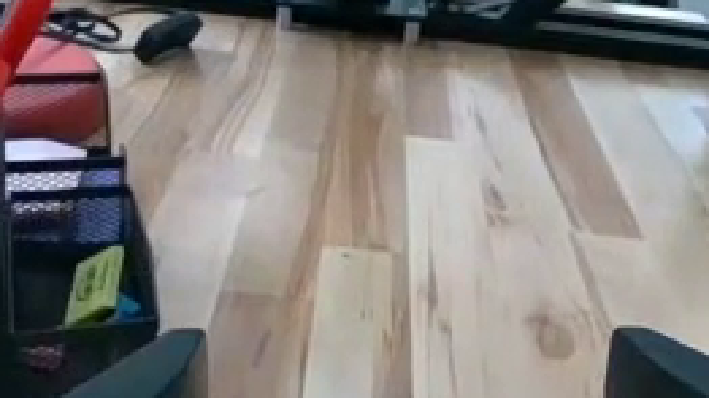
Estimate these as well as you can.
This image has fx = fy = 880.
Operator: Is the spot at pixel column 355, row 4 or the spot at pixel column 177, row 109 the nearer one?
Robot: the spot at pixel column 177, row 109
Operator: Is the spot at pixel column 215, row 20 or the spot at pixel column 198, row 326 the nearer one?
Robot: the spot at pixel column 198, row 326
Operator: Is the spot at pixel column 680, row 177 or the spot at pixel column 106, row 215 the nearer one?
Robot: the spot at pixel column 106, row 215
Operator: For this image, determine the depth of the spot at pixel column 493, row 369. I need it in inches.
Robot: 14.8 inches
Operator: What is the direct line distance between the spot at pixel column 493, row 369 and the spot at pixel column 177, row 109? I need it in inches.
Robot: 11.7 inches
